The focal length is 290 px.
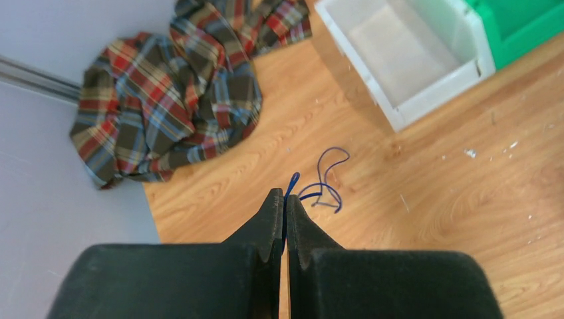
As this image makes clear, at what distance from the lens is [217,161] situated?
0.480 metres

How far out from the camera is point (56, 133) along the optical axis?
1.647 feet

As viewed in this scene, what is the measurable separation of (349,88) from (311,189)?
0.151 meters

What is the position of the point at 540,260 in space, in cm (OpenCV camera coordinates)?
(26.0, 10.0, 29.1)

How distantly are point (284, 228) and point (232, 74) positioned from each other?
40.7 centimetres

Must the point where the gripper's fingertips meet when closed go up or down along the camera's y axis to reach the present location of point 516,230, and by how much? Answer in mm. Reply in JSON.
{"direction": "down", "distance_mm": 55}

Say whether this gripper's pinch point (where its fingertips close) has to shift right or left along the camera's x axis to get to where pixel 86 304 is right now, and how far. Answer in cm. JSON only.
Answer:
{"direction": "left", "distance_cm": 2.0}

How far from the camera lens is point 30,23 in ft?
1.465

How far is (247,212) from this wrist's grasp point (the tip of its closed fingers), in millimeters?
304

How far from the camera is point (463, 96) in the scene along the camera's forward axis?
342 mm

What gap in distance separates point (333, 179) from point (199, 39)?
33.0 cm

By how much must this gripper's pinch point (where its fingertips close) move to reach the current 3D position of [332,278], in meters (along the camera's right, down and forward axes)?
(0.006, -0.005, -0.117)

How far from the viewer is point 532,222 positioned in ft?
0.979

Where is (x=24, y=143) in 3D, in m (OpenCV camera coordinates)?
(-0.414, -0.030, 0.448)

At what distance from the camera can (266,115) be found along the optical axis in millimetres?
452

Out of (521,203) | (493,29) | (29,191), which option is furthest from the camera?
(29,191)

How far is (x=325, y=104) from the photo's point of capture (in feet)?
1.358

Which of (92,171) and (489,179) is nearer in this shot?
(489,179)

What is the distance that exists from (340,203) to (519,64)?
262mm

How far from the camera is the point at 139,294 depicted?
0.101 ft

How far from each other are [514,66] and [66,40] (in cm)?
67.1

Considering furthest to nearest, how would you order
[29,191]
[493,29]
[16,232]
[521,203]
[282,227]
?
[29,191], [16,232], [521,203], [493,29], [282,227]

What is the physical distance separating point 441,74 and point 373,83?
0.360 ft

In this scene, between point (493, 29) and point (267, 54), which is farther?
point (267, 54)

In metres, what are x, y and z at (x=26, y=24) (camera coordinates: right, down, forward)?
(-0.408, -0.217, 0.446)

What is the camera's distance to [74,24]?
1.557ft

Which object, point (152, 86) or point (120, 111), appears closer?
point (152, 86)
